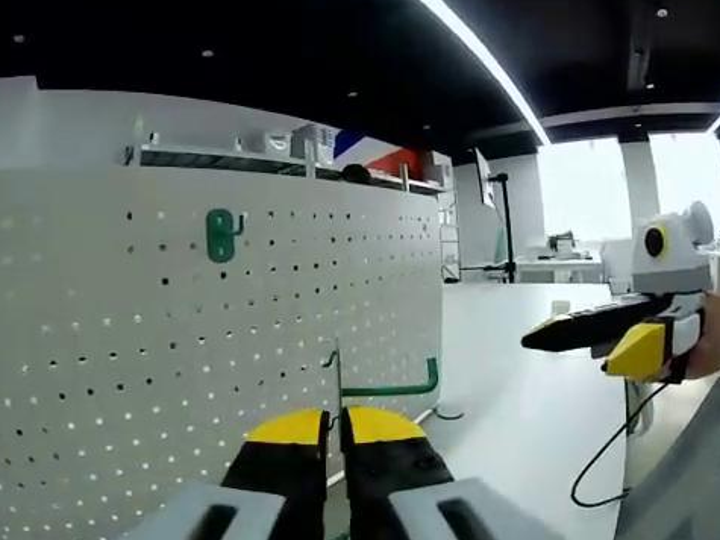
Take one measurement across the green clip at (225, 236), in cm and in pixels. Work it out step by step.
Real span: about 4.4 cm
Edge pixels: (225, 210), (225, 261)
Apparent span = 261 - 210 = 51 px
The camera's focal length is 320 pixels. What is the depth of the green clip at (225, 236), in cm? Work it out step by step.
Distance = focal length * real span / apparent span = 320 * 4.4 / 51 = 27.6 cm
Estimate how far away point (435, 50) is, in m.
2.52
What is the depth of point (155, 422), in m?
0.21
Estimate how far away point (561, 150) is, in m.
4.24
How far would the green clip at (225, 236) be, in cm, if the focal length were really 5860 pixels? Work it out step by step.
Distance = focal length * real span / apparent span = 5860 * 4.4 / 51 = 505.6 cm
